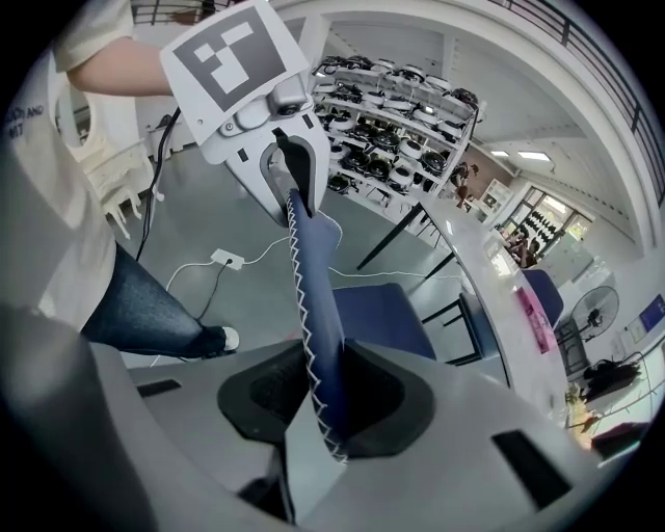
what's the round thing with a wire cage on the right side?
an electric fan
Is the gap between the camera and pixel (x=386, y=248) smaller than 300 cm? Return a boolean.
True
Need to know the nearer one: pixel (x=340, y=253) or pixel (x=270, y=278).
Pixel (x=270, y=278).
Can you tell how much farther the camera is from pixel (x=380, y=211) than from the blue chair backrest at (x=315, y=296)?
235.8 cm.
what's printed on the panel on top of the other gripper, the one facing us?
It has a black and white blocky square marker on it, like a fiducial tag.
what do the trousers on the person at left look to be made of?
blue denim
